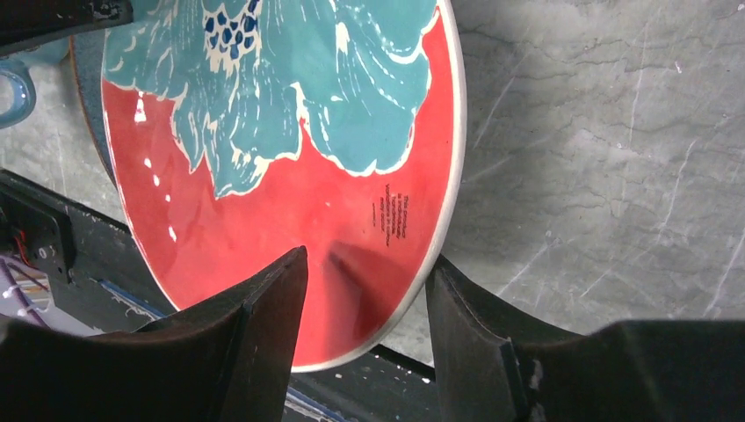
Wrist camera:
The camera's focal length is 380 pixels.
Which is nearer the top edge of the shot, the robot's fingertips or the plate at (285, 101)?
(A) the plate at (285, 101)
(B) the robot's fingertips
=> A
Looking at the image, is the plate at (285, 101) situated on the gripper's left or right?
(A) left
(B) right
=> A
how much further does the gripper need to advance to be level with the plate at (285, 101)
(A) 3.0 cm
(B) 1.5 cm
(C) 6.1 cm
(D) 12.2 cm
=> C
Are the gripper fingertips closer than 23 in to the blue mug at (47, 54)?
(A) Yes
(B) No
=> A
